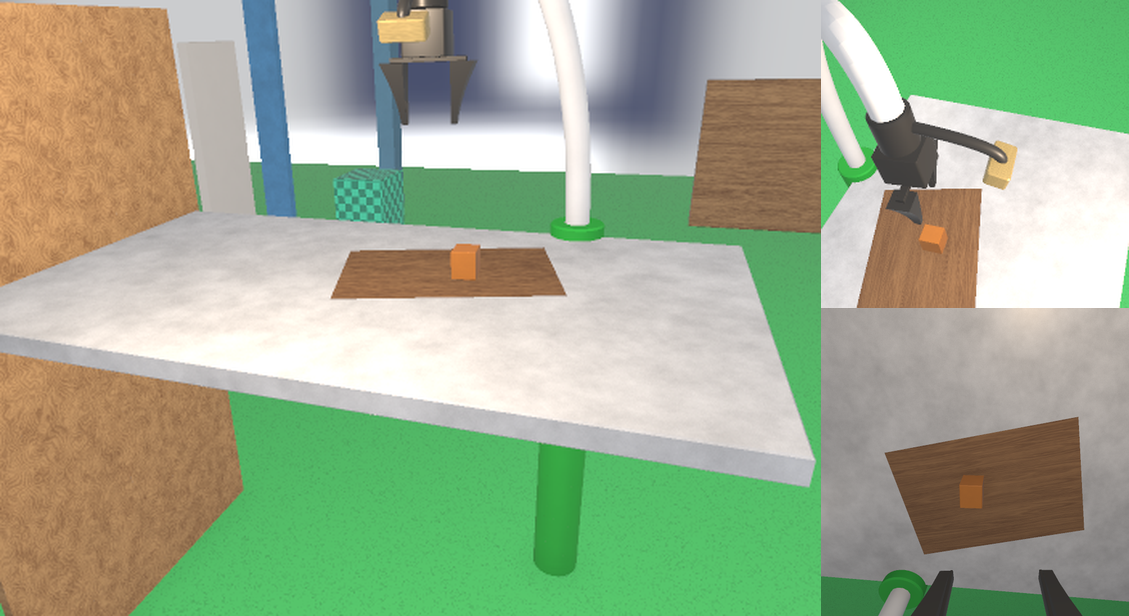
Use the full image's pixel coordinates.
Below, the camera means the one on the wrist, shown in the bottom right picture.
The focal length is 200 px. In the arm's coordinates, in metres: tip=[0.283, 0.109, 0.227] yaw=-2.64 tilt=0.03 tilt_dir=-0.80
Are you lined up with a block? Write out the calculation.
Block: pixel (971, 491)
Spot straight below the gripper: (997, 463)
Error right in the image ≈ -0.038 m
Error up in the image ≈ -0.030 m
Image right, in the arm's axes = (cos(yaw), sin(yaw)) = (cos(-2.64), sin(-2.64)) = (-0.877, -0.481)
Image up, in the arm's axes = (-sin(yaw), cos(yaw)) = (0.481, -0.877)
Move = error right · image right + error up · image up = -0.038 · (-0.877, -0.481) + (-0.030) · (0.481, -0.877) = (0.019, 0.045) m
New position = tip + move = (0.283, 0.109) + (0.019, 0.045) = (0.302, 0.154) m
Length of the move = √(0.019² + 0.045²) = 0.049 m
Lined up (within 0.02 m)? 0.049 ≥ 0.02, so no
